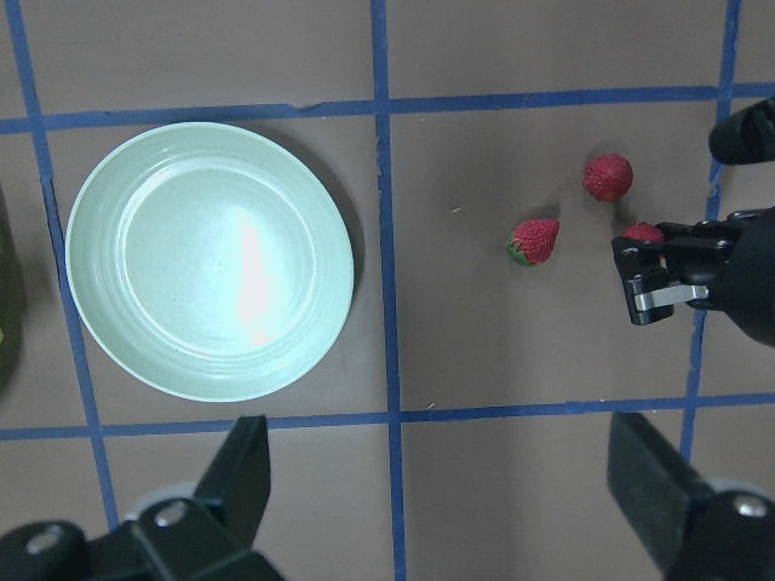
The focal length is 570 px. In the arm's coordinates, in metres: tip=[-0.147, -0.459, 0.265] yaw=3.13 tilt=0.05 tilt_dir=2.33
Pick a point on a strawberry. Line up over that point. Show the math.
Strawberry: at (530, 245)
Going straight down, the gripper lands at: (406, 252)
Gap right in the picture ≈ 0.086 m
Gap up in the picture ≈ 0.009 m
Picture right, in the arm's axes = (cos(yaw), sin(yaw)) = (cos(3.13), sin(3.13)) = (-1.000, 0.012)
Picture up, in the arm's axes = (-sin(yaw), cos(yaw)) = (-0.012, -1.000)
Move = gap right × picture right + gap up × picture up = 0.086 × (-1.000, 0.012) + 0.009 × (-0.012, -1.000) = (-0.086, -0.008) m
Target = tip + move = (-0.147, -0.459) + (-0.086, -0.008) = (-0.233, -0.467) m
Length of the move = √((-0.086)² + (-0.008)²) = 0.086 m
Lined up before the move (within 0.02 m)? 0.086 ≥ 0.02, so no
